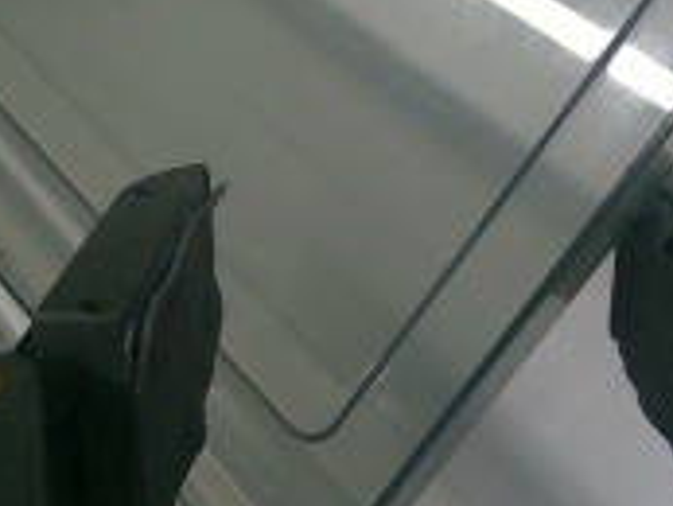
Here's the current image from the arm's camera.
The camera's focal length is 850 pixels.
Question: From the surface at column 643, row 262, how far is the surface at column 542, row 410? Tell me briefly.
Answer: roughly 5.5 centimeters

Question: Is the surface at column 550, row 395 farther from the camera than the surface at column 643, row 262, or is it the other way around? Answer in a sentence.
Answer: That would be the surface at column 550, row 395.

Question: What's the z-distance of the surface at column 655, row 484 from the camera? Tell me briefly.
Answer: Roughly 13.5 centimeters from the viewpoint.

